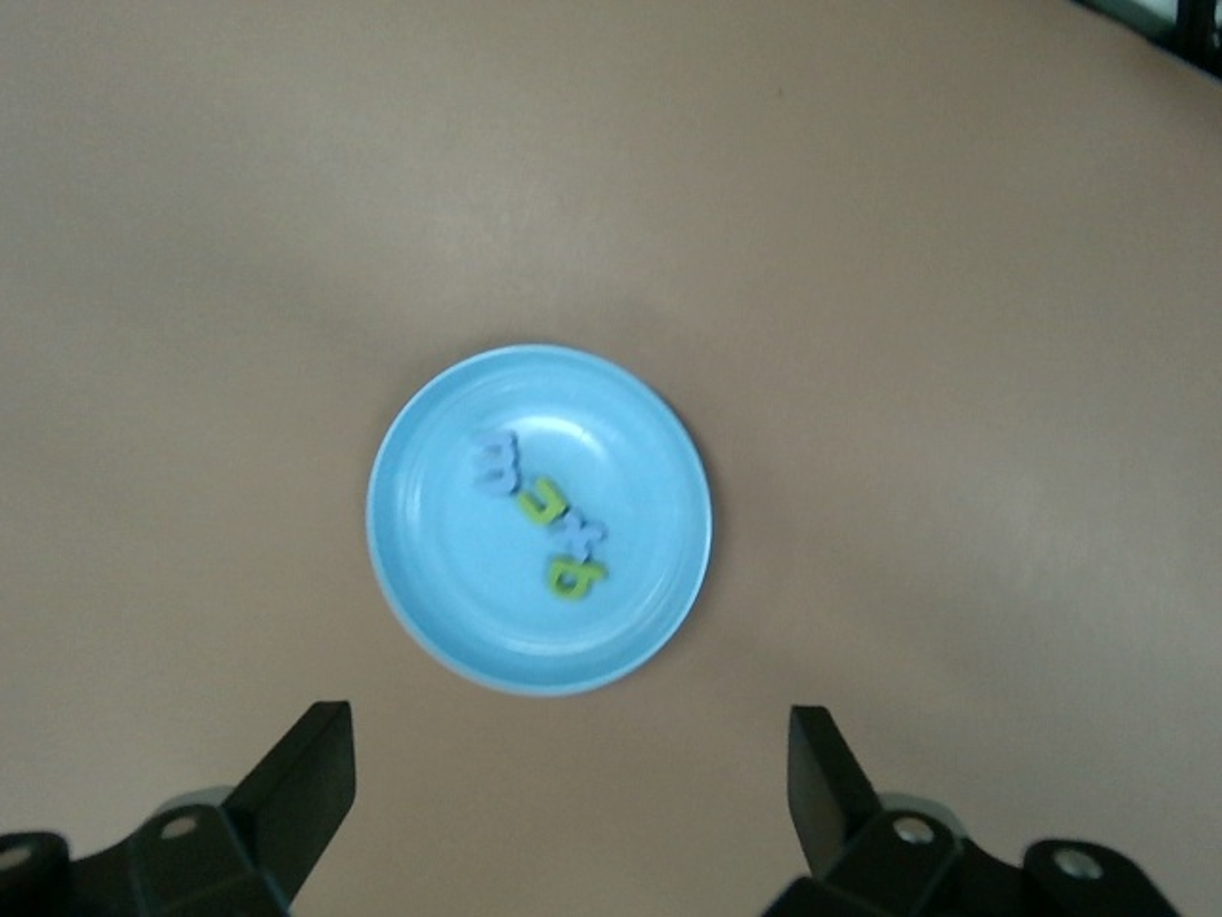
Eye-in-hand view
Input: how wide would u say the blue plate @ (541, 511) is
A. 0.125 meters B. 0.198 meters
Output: B
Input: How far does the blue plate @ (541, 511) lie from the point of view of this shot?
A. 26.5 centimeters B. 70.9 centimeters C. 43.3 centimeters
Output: C
